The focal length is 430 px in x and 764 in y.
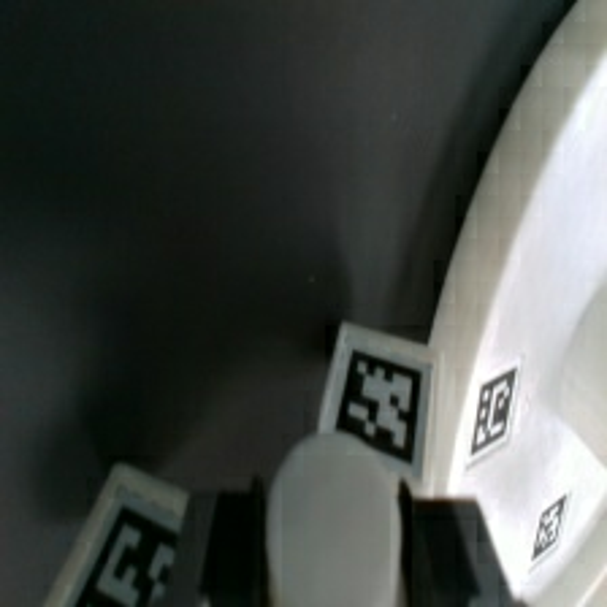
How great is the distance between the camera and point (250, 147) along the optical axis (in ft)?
0.351

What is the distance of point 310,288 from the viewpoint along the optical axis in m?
0.126

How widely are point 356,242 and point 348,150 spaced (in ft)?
0.056

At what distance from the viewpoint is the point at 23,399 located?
98mm

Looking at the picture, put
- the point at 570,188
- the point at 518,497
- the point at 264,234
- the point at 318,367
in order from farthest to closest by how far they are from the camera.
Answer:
the point at 518,497 > the point at 570,188 > the point at 318,367 > the point at 264,234

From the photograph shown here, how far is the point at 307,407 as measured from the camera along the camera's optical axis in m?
0.137

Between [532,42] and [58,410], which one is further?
[532,42]

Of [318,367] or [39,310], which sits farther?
[318,367]

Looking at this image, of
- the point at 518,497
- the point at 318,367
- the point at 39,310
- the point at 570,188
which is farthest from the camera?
the point at 518,497

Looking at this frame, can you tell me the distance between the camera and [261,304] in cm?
12.0

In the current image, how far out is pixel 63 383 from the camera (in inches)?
3.98

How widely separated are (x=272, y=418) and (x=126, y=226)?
0.055m

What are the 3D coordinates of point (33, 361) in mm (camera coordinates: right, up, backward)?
(-62, -8, -97)

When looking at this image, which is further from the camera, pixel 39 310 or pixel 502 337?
pixel 502 337

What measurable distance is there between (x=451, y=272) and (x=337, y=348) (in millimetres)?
54

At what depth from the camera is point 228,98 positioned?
10.2 centimetres

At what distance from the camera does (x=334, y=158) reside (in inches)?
4.67

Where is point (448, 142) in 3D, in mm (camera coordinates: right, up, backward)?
(45, 28, -136)

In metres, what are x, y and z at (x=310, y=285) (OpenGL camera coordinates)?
(0.001, 0.002, -0.126)

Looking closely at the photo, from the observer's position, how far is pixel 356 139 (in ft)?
0.395

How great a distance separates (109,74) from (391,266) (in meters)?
0.086

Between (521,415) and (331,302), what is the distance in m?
0.107

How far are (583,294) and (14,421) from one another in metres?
0.206
